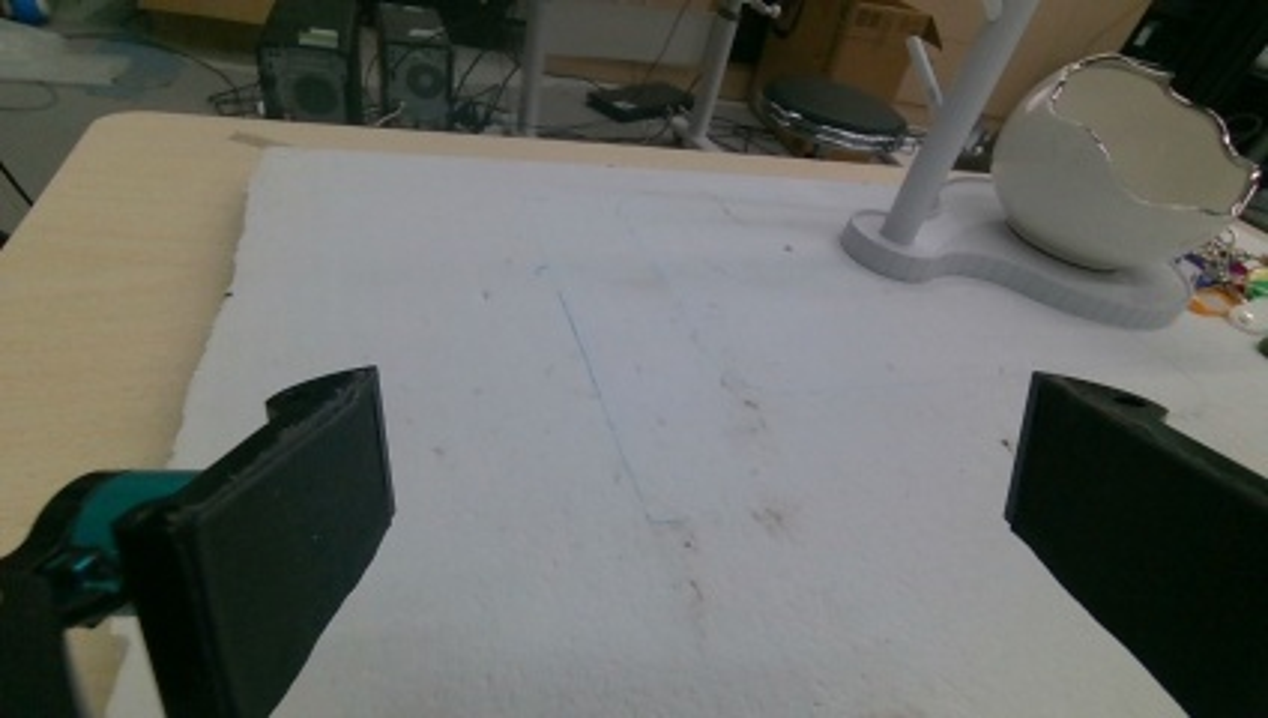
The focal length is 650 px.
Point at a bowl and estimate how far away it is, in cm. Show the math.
Pixel: (1128, 201)
Endpoints: (1026, 100), (1199, 243)
Apparent size = √((1199 - 1026)² + (243 - 100)²) = 224 px
Actual size ≈ 12.5 cm
Depth = focal length · actual size / apparent size = 650 · 12.5 / 224 = 36.3 cm
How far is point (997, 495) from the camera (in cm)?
25.0
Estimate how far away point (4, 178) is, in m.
1.34
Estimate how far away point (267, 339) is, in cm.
23.6
